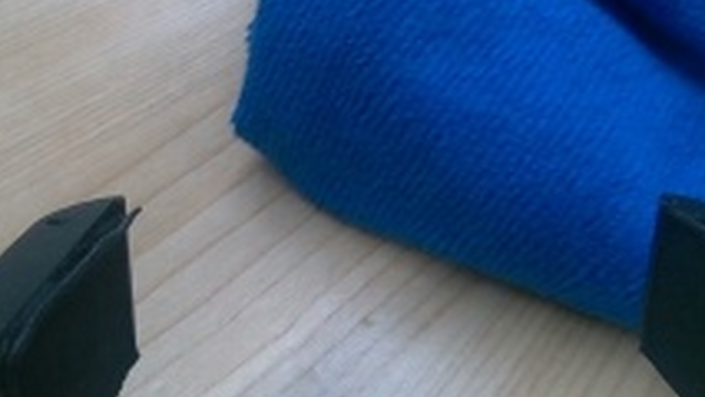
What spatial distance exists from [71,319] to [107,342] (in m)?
0.011

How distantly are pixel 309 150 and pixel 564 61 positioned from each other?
0.178 ft

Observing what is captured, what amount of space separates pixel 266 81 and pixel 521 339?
75 millimetres

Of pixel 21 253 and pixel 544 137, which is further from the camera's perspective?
pixel 544 137

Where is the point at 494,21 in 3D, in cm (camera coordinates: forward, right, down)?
(14.2, 2.8, -3.5)

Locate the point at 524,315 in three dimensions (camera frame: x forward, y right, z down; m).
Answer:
(0.154, 0.036, 0.025)

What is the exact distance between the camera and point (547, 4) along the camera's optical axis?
14.7 centimetres

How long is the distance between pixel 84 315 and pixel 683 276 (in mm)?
71

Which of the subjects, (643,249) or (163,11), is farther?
(163,11)

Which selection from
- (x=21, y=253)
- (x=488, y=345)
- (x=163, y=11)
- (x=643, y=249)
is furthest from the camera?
(x=163, y=11)

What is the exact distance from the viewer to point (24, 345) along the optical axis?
0.065 meters

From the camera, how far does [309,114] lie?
14.9 cm

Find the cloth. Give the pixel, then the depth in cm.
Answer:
[584,51], 14.6 cm

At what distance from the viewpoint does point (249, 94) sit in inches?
6.04

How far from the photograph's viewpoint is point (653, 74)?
0.153 m

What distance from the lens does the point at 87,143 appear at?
173mm

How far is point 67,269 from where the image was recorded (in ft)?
0.253

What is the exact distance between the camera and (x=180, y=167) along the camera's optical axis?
0.560ft
